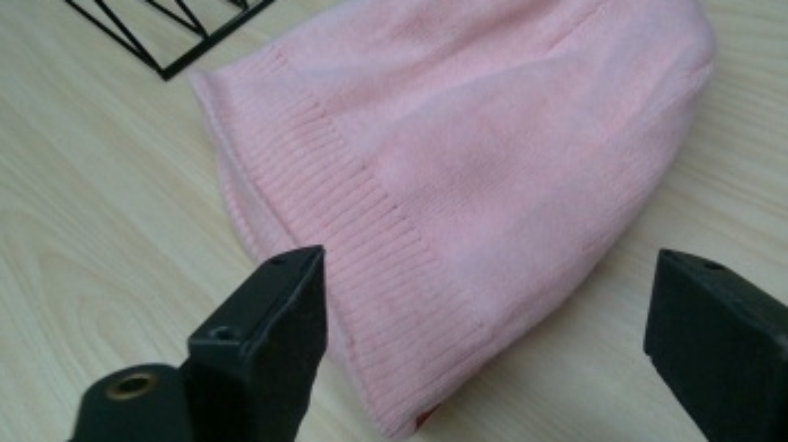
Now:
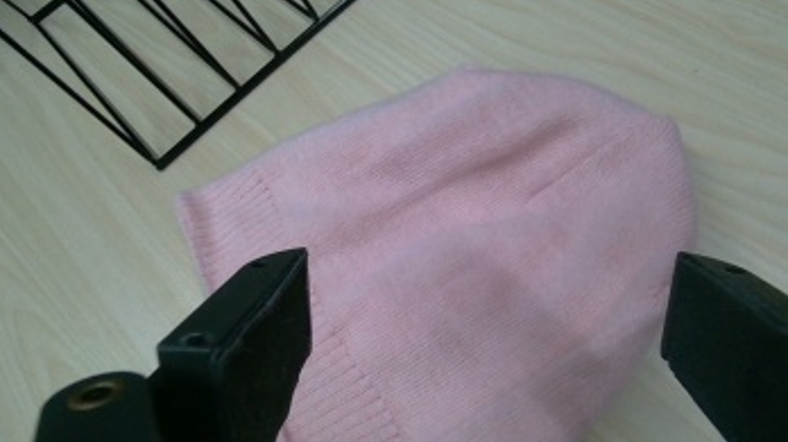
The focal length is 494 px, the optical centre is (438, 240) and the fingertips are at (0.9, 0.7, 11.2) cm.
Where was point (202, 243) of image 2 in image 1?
[221, 107]
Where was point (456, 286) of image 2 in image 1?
[488, 112]
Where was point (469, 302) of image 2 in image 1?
[502, 123]
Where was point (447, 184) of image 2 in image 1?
[468, 44]
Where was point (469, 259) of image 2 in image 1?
[498, 89]
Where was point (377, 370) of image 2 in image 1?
[409, 199]
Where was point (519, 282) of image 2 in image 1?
[549, 106]
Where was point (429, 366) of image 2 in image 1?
[464, 190]
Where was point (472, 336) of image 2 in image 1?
[506, 157]
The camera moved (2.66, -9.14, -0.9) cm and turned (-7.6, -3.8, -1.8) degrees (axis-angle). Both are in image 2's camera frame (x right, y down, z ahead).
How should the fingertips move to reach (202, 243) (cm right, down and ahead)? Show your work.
Match in image 1: (221, 107)
Lens distortion: small
Without the rotation = (221, 107) rotated by (7.6, 3.8, 1.8) degrees = (255, 32)
Disparity in y = 32 - 243 = -211 px
Pixels from centre = 32 - 240 = -208 px
Depth = (focal length * move down - pixels from centre * move ahead) / disparity = (494 * (-9.14) - (-208) * (-0.9)) / (-211) = (-4515.16 - 187.2) / (-211) = -4702.36 / (-211) = 22.3 cm
Right of the camera = (x - centre x) * depth / focal length = (202 - 438) * 22.3 / 494 = -10.7 cm
Down from the camera = (y - centre y) * depth / focal length = (243 - 240) * 22.3 / 494 = 0.1 cm
Offset = (right, down, depth) - fingertips = (-10.7, 0.1, 22.3) - (0.9, 0.7, 11.2) = (-11.6, -0.6, 11.1) cm
Is that point where the fingertips would close? no
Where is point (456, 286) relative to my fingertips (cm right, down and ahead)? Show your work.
Match in image 1: (488, 112)
Lens distortion: small
Without the rotation = (488, 112) rotated by (7.6, 3.8, 1.8) degrees = (530, 40)
Disparity in y = 40 - 286 = -246 px
Pixels from centre = 40 - 240 = -200 px
Depth = (focal length * move down - pixels from centre * move ahead) / disparity = (494 * (-9.14) - (-200) * (-0.9)) / (-246) = (-4515.16 - 180) / (-246) = -4695.16 / (-246) = 19.1 cm
Right of the camera = (x - centre x) * depth / focal length = (456 - 438) * 19.1 / 494 = 0.7 cm
Down from the camera = (y - centre y) * depth / focal length = (286 - 240) * 19.1 / 494 = 1.8 cm
Offset = (right, down, depth) - fingertips = (0.7, 1.8, 19.1) - (0.9, 0.7, 11.2) = (-0.2, 1.1, 7.9) cm
Is that point where the fingertips would close? no
